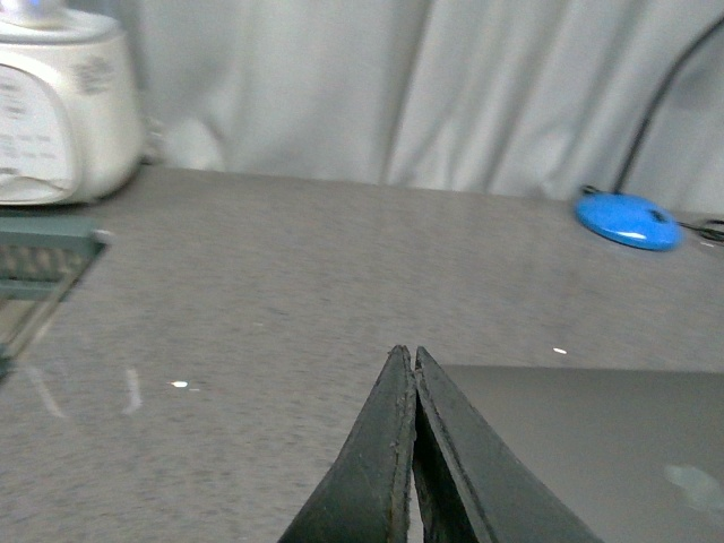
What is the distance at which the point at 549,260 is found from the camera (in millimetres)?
537

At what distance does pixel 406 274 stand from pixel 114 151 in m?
0.339

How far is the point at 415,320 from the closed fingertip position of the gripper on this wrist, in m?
0.310

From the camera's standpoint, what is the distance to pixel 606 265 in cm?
54.5

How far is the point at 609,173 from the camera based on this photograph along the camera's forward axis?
0.681 m

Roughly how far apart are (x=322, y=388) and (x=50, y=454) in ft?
0.558

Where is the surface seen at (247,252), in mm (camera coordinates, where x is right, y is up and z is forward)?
(-118, 26, 466)

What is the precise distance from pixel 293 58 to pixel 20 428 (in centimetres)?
46.5

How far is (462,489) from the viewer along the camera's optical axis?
63mm

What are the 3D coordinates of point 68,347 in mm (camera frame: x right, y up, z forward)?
(-218, -52, 333)

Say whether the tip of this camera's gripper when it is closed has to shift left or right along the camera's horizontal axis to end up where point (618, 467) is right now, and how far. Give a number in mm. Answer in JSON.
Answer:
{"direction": "right", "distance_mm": 161}

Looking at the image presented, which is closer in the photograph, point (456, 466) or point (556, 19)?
point (456, 466)

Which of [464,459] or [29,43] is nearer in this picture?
[464,459]

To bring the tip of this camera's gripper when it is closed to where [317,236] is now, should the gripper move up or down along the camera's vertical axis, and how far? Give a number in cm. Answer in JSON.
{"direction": "up", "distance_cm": 6.4}

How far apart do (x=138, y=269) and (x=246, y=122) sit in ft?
0.887

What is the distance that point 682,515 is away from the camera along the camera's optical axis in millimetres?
276

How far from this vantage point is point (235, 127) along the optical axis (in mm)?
605

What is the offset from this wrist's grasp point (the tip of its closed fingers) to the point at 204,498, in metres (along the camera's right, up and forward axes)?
(-0.099, -0.106, 0.150)

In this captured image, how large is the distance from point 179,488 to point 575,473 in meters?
0.246

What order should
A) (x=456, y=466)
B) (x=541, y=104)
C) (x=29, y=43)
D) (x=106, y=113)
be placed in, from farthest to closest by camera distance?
(x=541, y=104), (x=106, y=113), (x=29, y=43), (x=456, y=466)

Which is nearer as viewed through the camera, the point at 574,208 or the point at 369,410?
the point at 369,410

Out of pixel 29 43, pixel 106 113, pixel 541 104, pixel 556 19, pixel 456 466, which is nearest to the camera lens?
pixel 456 466

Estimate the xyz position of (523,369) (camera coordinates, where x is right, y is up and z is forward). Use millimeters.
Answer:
(131, -74, 365)

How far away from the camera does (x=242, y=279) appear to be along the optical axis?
0.426 meters

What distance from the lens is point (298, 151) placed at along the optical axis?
613 millimetres

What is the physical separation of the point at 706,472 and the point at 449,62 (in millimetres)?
493

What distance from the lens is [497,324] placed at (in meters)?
0.420
